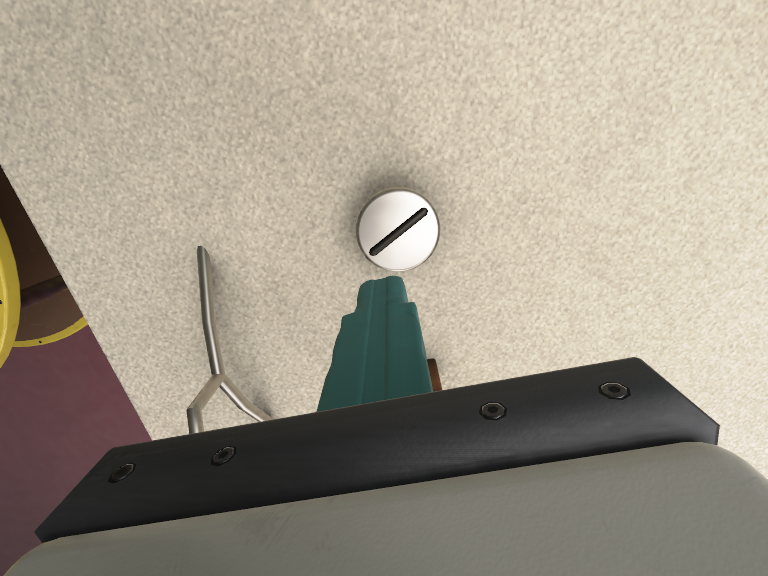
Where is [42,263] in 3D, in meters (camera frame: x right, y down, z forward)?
(-0.669, -0.048, 0.730)

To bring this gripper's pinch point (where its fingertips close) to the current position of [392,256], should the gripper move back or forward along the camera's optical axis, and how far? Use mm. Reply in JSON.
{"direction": "forward", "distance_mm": 152}

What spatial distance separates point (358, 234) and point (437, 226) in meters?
0.070

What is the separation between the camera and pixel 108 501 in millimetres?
65

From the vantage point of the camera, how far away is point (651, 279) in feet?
1.262

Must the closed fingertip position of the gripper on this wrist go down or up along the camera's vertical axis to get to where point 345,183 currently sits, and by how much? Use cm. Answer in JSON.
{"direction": "up", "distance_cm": 10.5}

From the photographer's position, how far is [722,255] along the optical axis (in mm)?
375

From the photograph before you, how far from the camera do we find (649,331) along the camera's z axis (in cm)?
40.6

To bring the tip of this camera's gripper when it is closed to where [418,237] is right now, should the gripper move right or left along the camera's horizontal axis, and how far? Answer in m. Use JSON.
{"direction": "right", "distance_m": 0.030}

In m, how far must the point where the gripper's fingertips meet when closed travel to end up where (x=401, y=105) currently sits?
0.222

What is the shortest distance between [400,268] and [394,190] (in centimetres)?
7.0

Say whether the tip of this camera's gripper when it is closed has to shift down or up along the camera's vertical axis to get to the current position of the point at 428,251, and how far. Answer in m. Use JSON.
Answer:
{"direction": "up", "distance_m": 0.039}

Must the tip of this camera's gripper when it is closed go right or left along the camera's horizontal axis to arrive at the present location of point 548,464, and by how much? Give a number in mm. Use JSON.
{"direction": "right", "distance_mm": 23}

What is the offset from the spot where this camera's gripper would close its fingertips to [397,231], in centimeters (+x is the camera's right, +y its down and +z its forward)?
(1.1, -5.6, 14.2)

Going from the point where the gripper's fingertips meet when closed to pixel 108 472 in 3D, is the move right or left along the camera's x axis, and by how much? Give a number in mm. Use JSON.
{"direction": "left", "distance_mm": 54}

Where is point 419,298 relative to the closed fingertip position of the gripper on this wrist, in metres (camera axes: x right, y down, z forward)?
(0.037, 0.005, 0.210)

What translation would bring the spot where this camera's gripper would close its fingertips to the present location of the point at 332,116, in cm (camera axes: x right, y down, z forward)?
(-4.7, -16.0, 14.8)

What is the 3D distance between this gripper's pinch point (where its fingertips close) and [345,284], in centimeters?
20.9

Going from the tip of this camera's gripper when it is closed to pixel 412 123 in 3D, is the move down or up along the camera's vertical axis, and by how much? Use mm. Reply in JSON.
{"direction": "up", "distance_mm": 154}

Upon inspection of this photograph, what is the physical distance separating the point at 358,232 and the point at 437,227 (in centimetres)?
7.0
